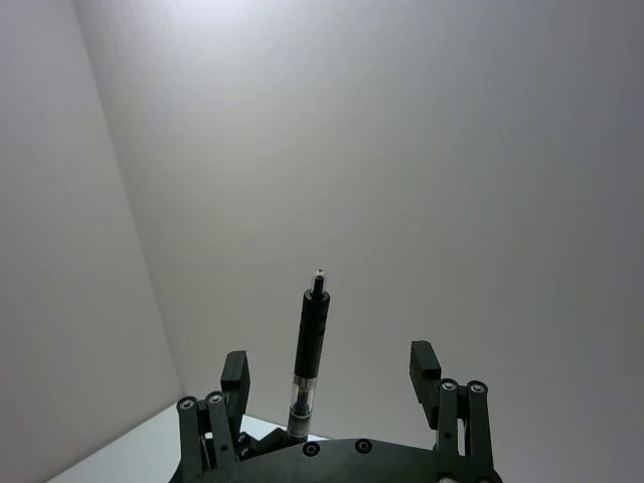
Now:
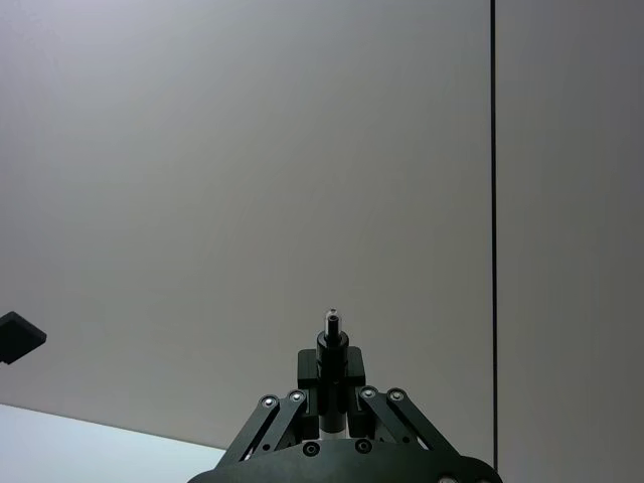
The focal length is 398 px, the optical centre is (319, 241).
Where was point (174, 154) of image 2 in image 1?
[328, 200]
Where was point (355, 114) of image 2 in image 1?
[502, 150]
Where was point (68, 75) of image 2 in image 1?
[236, 142]
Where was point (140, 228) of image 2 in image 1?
[303, 264]
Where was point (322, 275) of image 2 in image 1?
[478, 304]
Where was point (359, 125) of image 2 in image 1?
[507, 160]
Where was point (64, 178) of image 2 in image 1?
[239, 225]
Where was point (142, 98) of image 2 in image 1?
[297, 154]
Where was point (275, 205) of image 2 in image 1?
[425, 240]
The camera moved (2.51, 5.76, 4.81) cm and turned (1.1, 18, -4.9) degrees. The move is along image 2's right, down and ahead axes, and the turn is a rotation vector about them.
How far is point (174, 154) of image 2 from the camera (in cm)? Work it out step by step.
Match in image 1: (328, 200)
Lens distortion: small
Without the rotation = (328, 200) rotated by (-1.1, -18, 4.9) degrees = (203, 202)
Shift in y = 202 - 154 = 48 px
Pixels from centre = 202 - 241 = -39 px
Depth = (focal length · move down - pixels from centre · move ahead) / shift = (398 · 5.76 - (-39) · 4.81) / 48 = (2292.48 - (-187.59)) / 48 = 2480.07 / 48 = 51.7 cm
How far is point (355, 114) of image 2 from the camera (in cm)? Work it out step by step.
Match in image 1: (502, 150)
Lens distortion: small
Without the rotation = (502, 150) rotated by (-1.1, -18, 4.9) degrees = (371, 175)
Shift in y = 175 - 114 = 61 px
Pixels from centre = 175 - 241 = -66 px
Depth = (focal length · move down - pixels from centre · move ahead) / shift = (398 · 5.76 - (-66) · 4.81) / 61 = (2292.48 - (-317.46)) / 61 = 2609.94 / 61 = 42.8 cm
